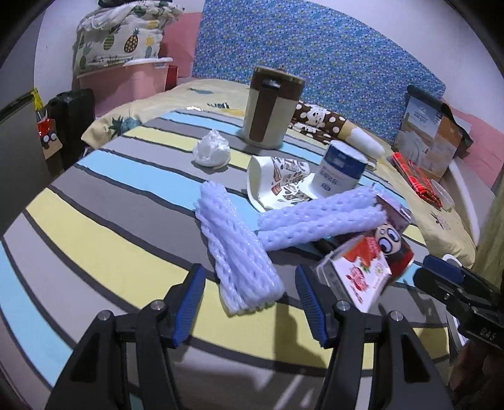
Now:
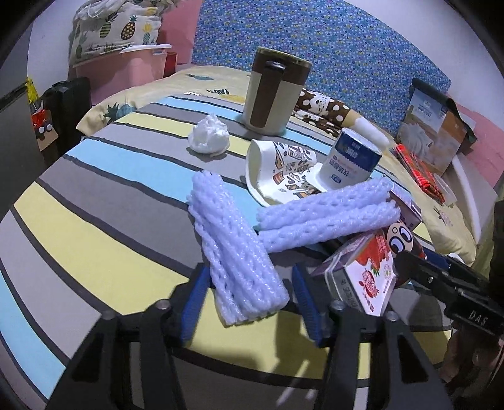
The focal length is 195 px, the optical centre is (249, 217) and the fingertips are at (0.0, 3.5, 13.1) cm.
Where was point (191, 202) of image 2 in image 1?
[198, 208]
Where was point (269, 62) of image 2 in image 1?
[266, 81]
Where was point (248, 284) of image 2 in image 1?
[250, 274]
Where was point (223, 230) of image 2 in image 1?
[228, 230]
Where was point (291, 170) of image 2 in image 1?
[288, 181]
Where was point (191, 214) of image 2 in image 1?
[198, 219]
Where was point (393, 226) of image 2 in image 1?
[381, 228]
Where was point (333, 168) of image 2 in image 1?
[323, 177]
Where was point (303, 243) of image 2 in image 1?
[296, 241]
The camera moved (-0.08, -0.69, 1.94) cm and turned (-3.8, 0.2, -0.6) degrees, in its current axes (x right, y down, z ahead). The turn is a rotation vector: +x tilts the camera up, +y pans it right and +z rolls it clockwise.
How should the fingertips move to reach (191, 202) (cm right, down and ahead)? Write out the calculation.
Match in image 1: (198, 208)
Lens distortion: small
Corrected for the turn = (198, 208) rotated by (3.8, -0.2, 0.6) degrees = (197, 194)
Parallax in y = 194 - 202 = -8 px, too small to triangulate
Estimated depth ~ 14.4 cm
Right of the camera ~ -4.5 cm
Down from the camera ~ -1.1 cm
From the fingertips = (right, down, depth) - fingertips = (-4.5, -1.1, 14.4) - (0.0, 3.5, 13.1) = (-4.5, -4.6, 1.3) cm
Between the fingers? no
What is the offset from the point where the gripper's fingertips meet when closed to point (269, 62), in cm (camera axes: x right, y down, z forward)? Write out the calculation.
Match in image 1: (266, 81)
Lens distortion: too large to triangulate
Estimated depth ~ 17.6 cm
Right of the camera ~ 2.4 cm
Down from the camera ~ -18.4 cm
From the fingertips = (right, down, depth) - fingertips = (2.4, -18.4, 17.6) - (0.0, 3.5, 13.1) = (2.4, -21.9, 4.5) cm
Between the fingers? no
